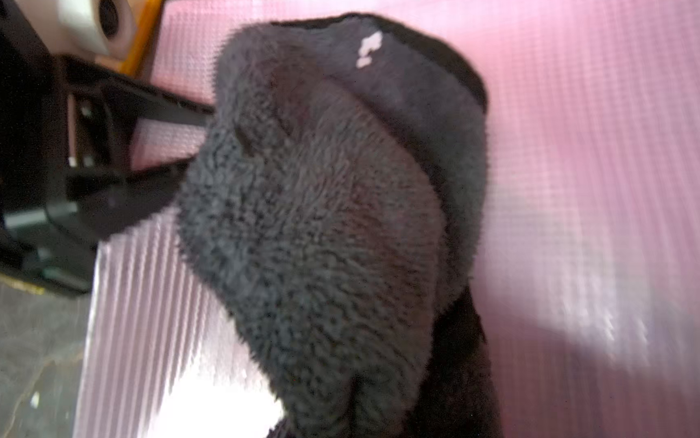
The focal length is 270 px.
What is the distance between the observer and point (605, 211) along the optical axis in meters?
0.088

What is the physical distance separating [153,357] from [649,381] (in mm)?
184

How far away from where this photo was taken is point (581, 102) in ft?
0.316

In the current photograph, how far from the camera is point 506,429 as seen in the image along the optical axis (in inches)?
3.35

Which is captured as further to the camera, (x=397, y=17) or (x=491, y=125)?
(x=397, y=17)

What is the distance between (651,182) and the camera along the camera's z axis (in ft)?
0.280

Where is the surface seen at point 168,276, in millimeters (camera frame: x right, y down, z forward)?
(-88, 26, 133)

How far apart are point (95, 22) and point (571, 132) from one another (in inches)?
8.79

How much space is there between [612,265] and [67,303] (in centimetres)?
25.4

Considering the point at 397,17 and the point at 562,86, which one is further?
the point at 397,17

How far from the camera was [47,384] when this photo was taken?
5.79 inches

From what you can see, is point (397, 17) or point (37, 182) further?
point (397, 17)

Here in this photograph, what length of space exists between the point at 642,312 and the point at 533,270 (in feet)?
0.095

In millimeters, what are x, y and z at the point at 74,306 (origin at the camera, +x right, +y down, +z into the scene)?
(-154, 46, 153)

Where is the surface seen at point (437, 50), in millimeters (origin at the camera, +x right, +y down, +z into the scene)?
(33, -59, 103)

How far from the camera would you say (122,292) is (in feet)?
0.463

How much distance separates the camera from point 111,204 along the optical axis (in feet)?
0.310

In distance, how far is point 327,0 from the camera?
0.140 m

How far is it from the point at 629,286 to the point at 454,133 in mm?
68

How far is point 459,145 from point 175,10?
8.01 inches

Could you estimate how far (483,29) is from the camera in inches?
4.42
